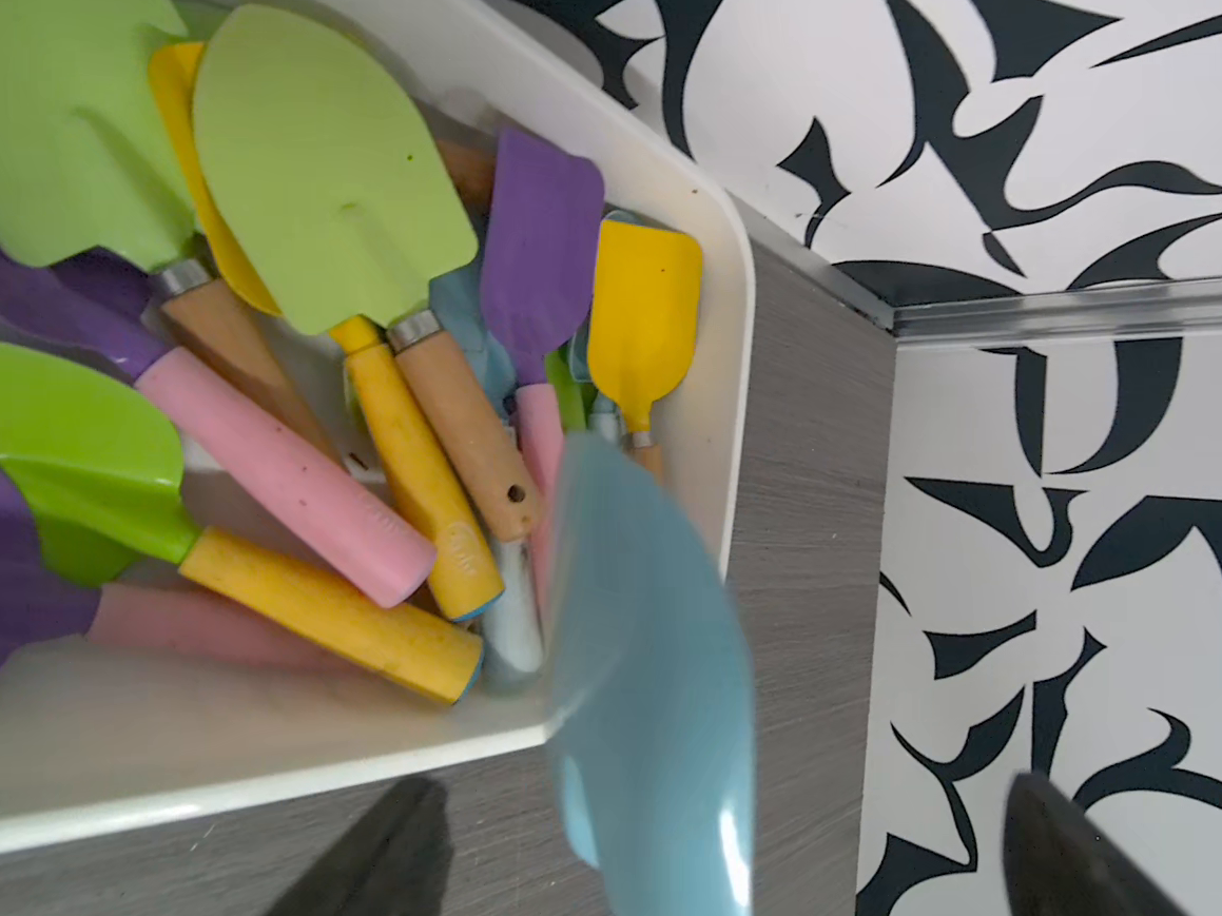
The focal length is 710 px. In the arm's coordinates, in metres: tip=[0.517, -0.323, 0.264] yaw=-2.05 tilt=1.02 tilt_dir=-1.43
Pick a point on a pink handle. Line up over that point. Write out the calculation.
Pink handle: at (367, 542)
Going straight down, the gripper lands at: (169, 617)
Offset right in the picture ≈ 0.041 m
Offset up in the picture ≈ 0.021 m
Picture right, in the arm's axes = (cos(yaw), sin(yaw)) = (cos(-2.05), sin(-2.05)) = (-0.461, -0.887)
Picture up, in the arm's axes = (-sin(yaw), cos(yaw)) = (0.887, -0.461)
Move = offset right × picture right + offset up × picture up = 0.041 × (-0.461, -0.887) + 0.021 × (0.887, -0.461) = (0.000, -0.046) m
Goal = tip + move = (0.517, -0.323) + (0.000, -0.046) = (0.517, -0.369) m
Length of the move = √(0.000² + (-0.046)²) = 0.046 m
Lined up already (within 0.02 m)? 0.046 ≥ 0.02, so no
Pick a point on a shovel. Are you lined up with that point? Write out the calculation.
Shovel: at (79, 441)
Going straight down, the gripper lands at: (169, 617)
Offset right in the picture ≈ -0.025 m
Offset up in the picture ≈ 0.052 m
Picture right, in the arm's axes = (cos(yaw), sin(yaw)) = (cos(-2.05), sin(-2.05)) = (-0.461, -0.887)
Picture up, in the arm's axes = (-sin(yaw), cos(yaw)) = (0.887, -0.461)
Move = offset right × picture right + offset up × picture up = -0.025 × (-0.461, -0.887) + 0.052 × (0.887, -0.461) = (0.058, -0.002) m
Goal = tip + move = (0.517, -0.323) + (0.058, -0.002) = (0.575, -0.325) m
Length of the move = √(0.058² + (-0.002)²) = 0.058 m
Lined up (within 0.02 m)? 0.058 ≥ 0.02, so no
